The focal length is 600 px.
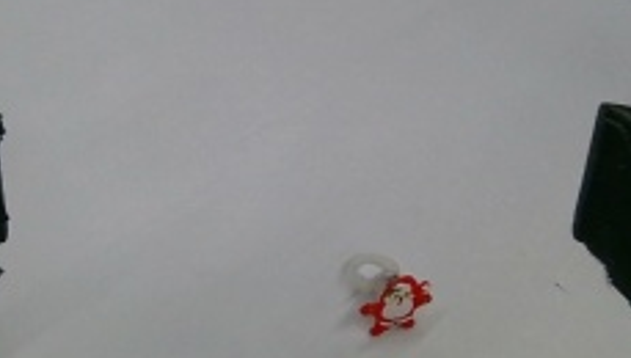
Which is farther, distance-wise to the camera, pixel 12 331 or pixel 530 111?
pixel 530 111

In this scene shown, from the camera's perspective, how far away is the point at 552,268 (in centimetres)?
26.6

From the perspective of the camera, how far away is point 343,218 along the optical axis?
26.4cm

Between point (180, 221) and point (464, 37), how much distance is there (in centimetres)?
22.4

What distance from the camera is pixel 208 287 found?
0.753ft

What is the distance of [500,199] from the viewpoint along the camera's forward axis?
289mm

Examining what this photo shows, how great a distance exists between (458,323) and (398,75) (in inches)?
5.93

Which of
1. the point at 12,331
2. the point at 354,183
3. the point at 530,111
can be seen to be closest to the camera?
the point at 12,331

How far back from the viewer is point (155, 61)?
0.311m

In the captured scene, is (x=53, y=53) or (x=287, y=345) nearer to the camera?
(x=287, y=345)

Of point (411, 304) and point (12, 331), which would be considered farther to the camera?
point (411, 304)

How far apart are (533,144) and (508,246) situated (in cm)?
7.3

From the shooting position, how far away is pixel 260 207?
0.259 m

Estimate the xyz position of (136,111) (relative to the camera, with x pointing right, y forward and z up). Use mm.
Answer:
(-88, 285, 33)

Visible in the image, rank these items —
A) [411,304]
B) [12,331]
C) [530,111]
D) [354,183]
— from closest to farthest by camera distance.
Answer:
1. [12,331]
2. [411,304]
3. [354,183]
4. [530,111]

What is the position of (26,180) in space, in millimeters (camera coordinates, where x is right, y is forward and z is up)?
(-124, 245, -1)

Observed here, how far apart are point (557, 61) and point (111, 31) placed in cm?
26.7

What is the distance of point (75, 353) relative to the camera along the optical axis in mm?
203

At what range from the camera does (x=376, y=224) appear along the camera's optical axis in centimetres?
26.5

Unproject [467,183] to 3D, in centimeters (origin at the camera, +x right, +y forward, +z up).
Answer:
(7.0, 29.1, -0.1)

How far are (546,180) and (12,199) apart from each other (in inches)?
9.67

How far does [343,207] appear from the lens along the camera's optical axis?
0.879 feet

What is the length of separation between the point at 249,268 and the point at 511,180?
0.138m
